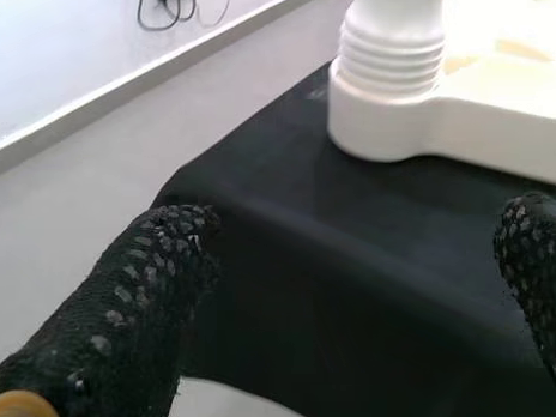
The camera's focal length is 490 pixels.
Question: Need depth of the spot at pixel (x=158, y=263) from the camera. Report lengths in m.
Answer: 0.079 metres

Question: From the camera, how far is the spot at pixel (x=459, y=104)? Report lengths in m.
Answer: 0.219 metres

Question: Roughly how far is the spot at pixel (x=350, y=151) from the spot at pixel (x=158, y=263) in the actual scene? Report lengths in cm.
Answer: 17.6 centimetres

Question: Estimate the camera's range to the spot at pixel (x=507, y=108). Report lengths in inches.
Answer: 8.4 inches

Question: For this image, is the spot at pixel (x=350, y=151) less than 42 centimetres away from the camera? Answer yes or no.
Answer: Yes

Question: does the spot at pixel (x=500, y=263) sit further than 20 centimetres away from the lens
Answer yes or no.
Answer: No

